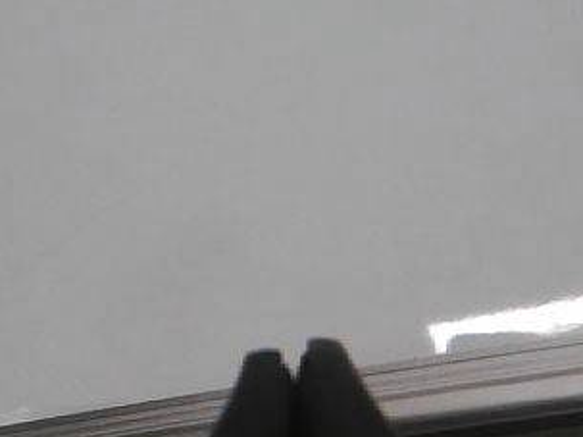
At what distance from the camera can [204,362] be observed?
0.31m

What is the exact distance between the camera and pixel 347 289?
11.90 inches

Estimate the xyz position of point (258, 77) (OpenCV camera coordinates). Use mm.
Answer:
(-11, -48, 317)

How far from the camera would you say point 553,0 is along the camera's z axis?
297mm

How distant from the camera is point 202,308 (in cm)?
31.2

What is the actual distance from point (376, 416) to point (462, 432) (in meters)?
0.20

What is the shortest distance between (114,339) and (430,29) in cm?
14.7

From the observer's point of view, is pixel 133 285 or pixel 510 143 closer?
pixel 510 143

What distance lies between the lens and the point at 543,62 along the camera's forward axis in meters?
0.29

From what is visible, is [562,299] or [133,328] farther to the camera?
[133,328]

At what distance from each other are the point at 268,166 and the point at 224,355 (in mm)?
63

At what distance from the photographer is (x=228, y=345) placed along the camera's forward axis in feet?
1.01

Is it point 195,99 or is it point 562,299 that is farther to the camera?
point 195,99

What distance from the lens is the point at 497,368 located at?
11.36 inches

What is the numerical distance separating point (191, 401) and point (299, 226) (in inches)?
2.61

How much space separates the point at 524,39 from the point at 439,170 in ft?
0.16

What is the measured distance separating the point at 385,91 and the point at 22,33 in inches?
5.32

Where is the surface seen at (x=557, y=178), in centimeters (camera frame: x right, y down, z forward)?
(8.2, -1.3, 29.1)

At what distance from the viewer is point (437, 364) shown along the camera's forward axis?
0.961 feet

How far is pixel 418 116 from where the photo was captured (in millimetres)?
303

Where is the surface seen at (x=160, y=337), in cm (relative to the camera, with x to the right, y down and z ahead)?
(-4.3, 3.9, 31.5)
